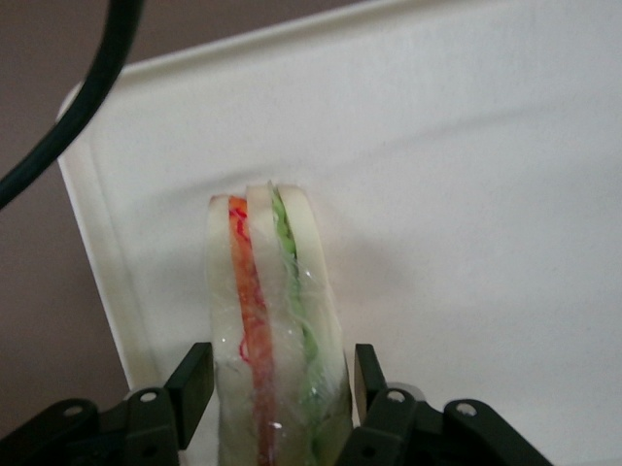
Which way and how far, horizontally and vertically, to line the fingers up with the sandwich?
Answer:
0.3 cm left, 1.9 cm up
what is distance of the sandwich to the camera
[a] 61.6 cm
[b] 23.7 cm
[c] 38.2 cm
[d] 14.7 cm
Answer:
[d] 14.7 cm
